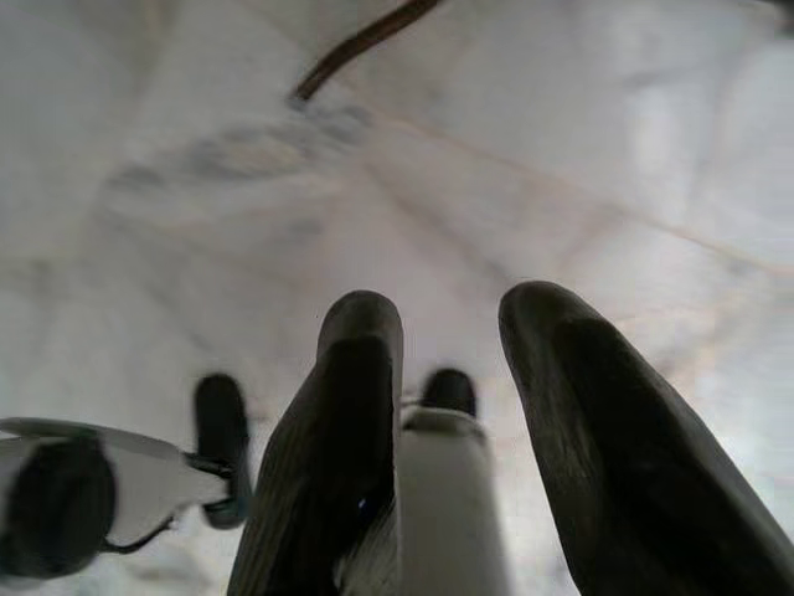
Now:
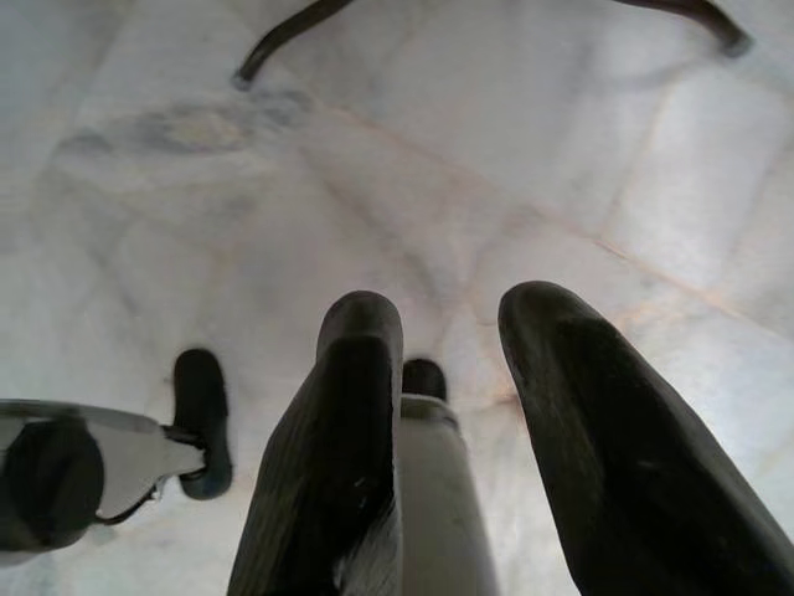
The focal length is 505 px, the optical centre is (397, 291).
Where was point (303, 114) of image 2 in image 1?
[365, 130]
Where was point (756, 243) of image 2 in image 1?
out of view
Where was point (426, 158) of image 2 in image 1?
[497, 164]
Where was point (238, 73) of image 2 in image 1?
[294, 95]
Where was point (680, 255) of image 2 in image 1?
[767, 239]
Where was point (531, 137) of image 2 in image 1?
[603, 134]
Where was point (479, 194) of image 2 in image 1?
[556, 196]
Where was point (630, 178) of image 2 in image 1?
[708, 167]
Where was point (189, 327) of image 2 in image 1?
[264, 359]
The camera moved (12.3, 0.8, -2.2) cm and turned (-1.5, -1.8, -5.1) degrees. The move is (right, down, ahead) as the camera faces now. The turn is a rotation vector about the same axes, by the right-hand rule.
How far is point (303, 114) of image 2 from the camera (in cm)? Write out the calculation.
In image 1: (365, 130)
Lens distortion: small
With the camera's turn undone = (365, 130) rotated by (1.5, 1.8, 5.1) degrees = (396, 114)
Shift in x = 396 - 303 = 93 px
Pixels from centre = 396 - 397 = -1 px
Depth = (focal length × move right - pixels from centre × move ahead) / shift = (505 × 12.3 - (-1) × (-2.2)) / 93 = (6211.5 - 2.2) / 93 = 6209.3 / 93 = 66.8 cm
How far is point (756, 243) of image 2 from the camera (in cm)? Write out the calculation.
In image 1: out of view, so can't triangulate
Estimated depth ≈ 59.5 cm
